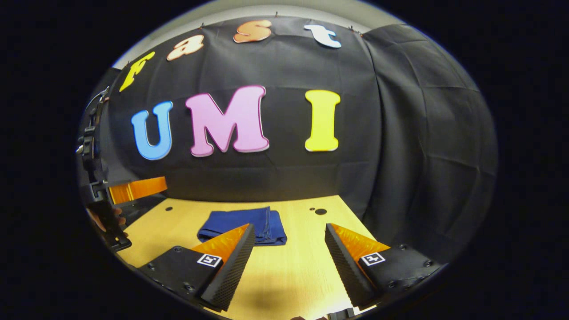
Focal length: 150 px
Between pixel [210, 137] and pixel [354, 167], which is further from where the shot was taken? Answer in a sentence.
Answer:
Of the two, pixel [354, 167] and pixel [210, 137], the farther is pixel [354, 167].
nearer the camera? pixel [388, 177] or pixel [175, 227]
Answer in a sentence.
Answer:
Of pixel [388, 177] and pixel [175, 227], the lower depth value goes to pixel [175, 227].
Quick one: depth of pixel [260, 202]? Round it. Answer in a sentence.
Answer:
The distance from the camera to pixel [260, 202] comes out to 72 centimetres.
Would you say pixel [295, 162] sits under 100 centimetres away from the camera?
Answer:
Yes.
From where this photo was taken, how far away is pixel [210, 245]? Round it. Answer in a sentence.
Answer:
As far as I can tell, pixel [210, 245] is 9 centimetres from the camera.
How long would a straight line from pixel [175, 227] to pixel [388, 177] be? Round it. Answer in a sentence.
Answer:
The distance separating pixel [175, 227] and pixel [388, 177] is roughly 115 centimetres.
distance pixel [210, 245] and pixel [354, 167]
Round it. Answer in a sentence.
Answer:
The estimated distance from pixel [354, 167] to pixel [210, 245] is 75 centimetres.
